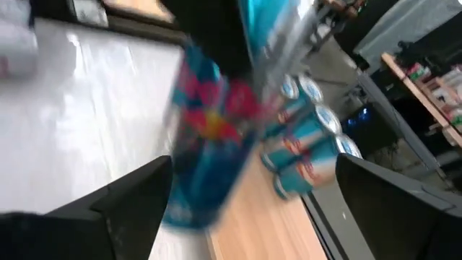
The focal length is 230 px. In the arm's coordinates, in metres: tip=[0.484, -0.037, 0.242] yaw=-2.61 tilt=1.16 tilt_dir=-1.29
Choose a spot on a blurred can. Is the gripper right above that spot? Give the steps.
Blurred can: at (209, 144)
Going straight down, the gripper lands at: (237, 182)
Gap right in the image ≈ -0.022 m
Gap up in the image ≈ 0.008 m
Image right, in the arm's axes = (cos(yaw), sin(yaw)) = (cos(-2.61), sin(-2.61)) = (-0.862, -0.507)
Image up, in the arm's axes = (-sin(yaw), cos(yaw)) = (0.507, -0.862)
Move = gap right * image right + gap up * image up = -0.022 * (-0.862, -0.507) + 0.008 * (0.507, -0.862) = (0.023, 0.004) m
Target = tip + move = (0.484, -0.037) + (0.023, 0.004) = (0.507, -0.033) m
Length of the move = sqrt(0.023^2 + 0.004^2) = 0.023 m
Lined up (within 0.02 m)? 0.023 >= 0.02, so no
